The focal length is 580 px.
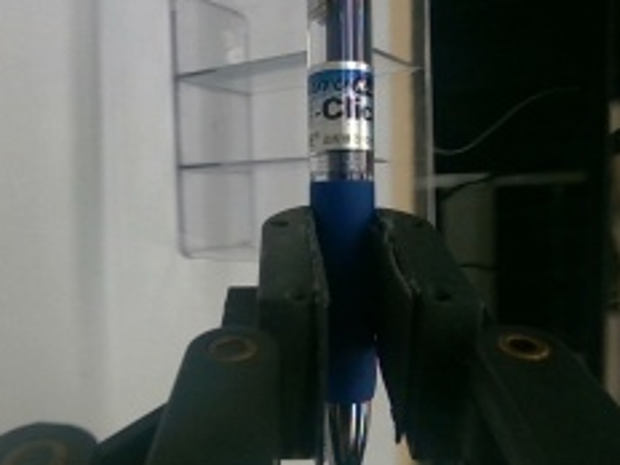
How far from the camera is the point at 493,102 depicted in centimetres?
186.8

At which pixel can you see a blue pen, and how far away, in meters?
(340,172), 0.096 meters

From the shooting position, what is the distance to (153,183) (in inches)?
10.04

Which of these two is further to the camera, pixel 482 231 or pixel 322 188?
pixel 482 231

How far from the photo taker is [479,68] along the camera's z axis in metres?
1.896

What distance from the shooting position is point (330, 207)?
98 mm

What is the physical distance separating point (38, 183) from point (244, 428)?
0.592ft

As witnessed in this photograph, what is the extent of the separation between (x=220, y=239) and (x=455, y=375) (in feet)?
0.734

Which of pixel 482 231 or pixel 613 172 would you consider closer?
pixel 613 172

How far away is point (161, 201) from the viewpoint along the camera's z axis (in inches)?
10.21

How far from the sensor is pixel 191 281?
0.906 ft

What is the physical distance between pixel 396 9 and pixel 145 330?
0.595ft

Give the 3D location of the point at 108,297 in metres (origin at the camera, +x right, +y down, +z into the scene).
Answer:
(-0.082, 0.027, 0.235)

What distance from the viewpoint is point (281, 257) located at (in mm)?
88

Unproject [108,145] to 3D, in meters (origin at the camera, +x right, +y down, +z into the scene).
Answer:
(-0.083, -0.036, 0.234)

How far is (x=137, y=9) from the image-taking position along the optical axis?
9.71 inches

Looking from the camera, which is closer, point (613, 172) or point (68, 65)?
point (68, 65)

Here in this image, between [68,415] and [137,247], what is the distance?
72 mm
